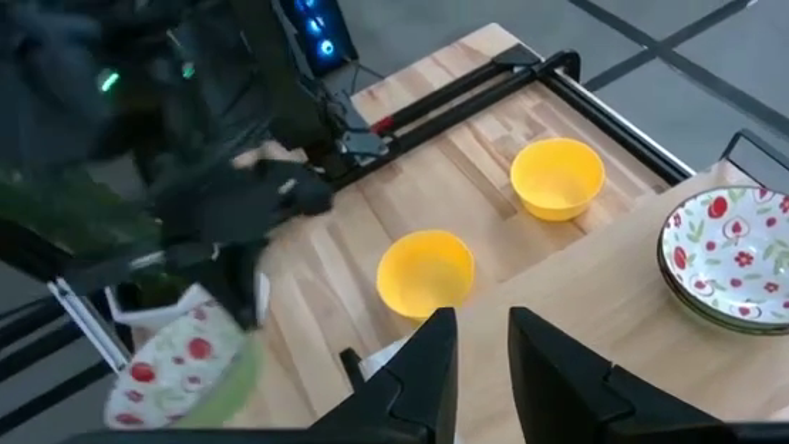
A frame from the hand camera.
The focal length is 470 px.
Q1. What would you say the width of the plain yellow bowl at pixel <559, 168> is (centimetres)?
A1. ~11.8 centimetres

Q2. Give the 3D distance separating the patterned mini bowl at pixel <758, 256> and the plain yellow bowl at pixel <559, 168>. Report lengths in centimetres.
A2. ~32.4 centimetres

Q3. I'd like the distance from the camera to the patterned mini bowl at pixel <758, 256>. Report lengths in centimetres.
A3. ~35.1 centimetres

